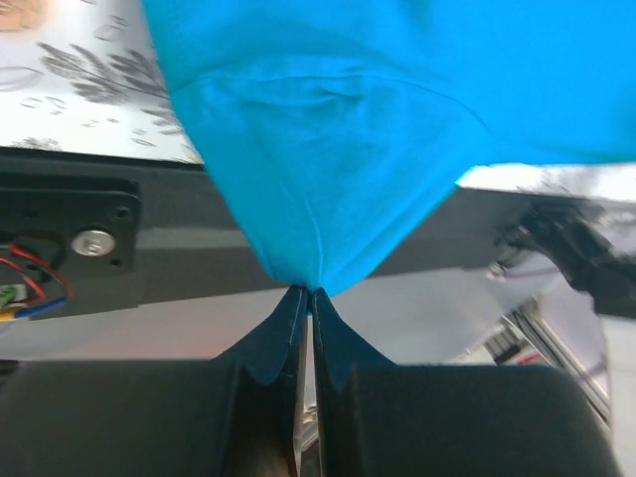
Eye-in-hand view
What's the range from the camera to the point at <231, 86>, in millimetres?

173

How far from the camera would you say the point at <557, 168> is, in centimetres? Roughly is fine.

39

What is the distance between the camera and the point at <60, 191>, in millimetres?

185

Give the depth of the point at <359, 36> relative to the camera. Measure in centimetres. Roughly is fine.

19

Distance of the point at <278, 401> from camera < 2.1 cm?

No.

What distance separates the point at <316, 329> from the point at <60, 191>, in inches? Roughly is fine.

6

